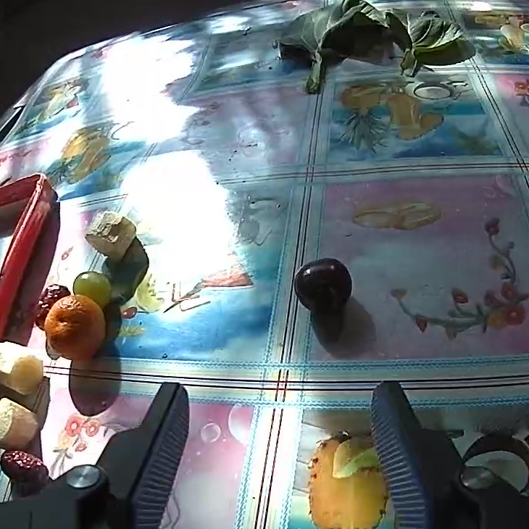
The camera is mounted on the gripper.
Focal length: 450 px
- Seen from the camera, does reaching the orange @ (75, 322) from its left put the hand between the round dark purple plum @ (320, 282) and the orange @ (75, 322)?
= no
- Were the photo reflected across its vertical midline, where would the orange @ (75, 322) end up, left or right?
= right
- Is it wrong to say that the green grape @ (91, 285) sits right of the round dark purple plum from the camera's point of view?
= yes
